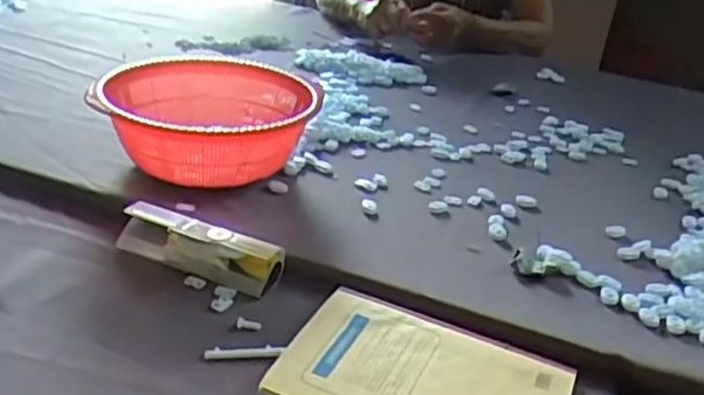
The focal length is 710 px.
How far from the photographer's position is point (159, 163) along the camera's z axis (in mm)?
736

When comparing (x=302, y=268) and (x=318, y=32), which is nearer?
(x=302, y=268)

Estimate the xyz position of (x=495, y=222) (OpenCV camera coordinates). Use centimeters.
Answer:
(15.3, 2.7, 76.3)

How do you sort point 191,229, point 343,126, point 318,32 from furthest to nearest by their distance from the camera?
point 318,32 → point 343,126 → point 191,229

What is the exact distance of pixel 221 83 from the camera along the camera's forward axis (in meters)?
0.88

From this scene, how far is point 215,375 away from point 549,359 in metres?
0.27

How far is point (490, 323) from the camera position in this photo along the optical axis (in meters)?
0.62

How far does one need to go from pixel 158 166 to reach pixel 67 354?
0.816ft

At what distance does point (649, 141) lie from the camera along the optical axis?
111.4 centimetres

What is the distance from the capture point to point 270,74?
87.3 centimetres

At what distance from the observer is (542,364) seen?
576 millimetres

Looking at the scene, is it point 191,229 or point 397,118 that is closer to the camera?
point 191,229

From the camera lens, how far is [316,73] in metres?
1.19

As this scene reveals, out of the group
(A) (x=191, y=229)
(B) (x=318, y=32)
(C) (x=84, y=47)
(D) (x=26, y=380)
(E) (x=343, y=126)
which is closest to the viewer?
(D) (x=26, y=380)

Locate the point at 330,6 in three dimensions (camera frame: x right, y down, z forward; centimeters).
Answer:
(-4.8, -42.6, 159.0)

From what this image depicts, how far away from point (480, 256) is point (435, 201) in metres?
0.11

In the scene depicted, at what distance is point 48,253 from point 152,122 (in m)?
0.15

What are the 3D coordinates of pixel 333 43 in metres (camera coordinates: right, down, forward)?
(-0.035, -0.300, 1.392)

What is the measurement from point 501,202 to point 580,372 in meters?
0.27

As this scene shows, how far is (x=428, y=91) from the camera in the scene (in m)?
1.18

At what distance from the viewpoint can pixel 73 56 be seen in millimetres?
1142

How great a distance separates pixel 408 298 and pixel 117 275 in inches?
10.26
